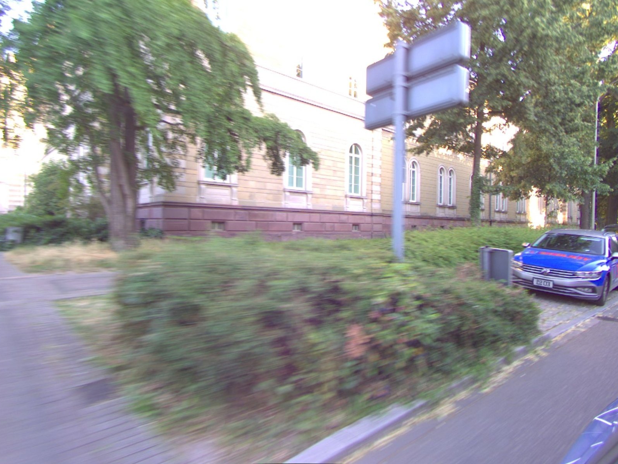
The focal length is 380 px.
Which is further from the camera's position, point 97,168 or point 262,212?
point 262,212

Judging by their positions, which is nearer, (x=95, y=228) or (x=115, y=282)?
(x=115, y=282)

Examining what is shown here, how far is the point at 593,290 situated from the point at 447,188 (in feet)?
92.4

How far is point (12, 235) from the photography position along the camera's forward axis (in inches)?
519

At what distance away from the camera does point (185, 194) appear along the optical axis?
17.2 meters

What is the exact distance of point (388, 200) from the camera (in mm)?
28785

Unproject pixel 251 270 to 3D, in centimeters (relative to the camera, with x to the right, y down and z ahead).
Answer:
(-57, 37, 379)

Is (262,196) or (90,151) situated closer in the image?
(90,151)

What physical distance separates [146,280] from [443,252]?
7.39m

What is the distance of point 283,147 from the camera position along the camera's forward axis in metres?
11.4

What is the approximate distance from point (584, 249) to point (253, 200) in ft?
47.3

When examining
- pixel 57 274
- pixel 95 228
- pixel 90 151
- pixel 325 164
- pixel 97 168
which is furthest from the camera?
pixel 325 164

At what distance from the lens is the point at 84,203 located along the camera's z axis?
17.3 m

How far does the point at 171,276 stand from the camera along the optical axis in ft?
12.0

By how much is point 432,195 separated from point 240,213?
778 inches

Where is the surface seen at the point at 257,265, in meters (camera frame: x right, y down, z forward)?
(-0.52, 0.33, 3.88)

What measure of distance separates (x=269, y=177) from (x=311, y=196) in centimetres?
323

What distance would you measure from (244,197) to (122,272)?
51.4 feet

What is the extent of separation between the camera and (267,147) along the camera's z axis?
1336 cm

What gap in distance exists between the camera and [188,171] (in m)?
17.4

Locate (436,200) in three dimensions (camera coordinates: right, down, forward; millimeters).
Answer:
(11074, -2627, 33575)

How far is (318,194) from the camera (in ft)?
75.6

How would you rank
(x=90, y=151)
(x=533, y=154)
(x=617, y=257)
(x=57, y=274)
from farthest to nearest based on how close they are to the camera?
(x=533, y=154) > (x=90, y=151) > (x=617, y=257) > (x=57, y=274)
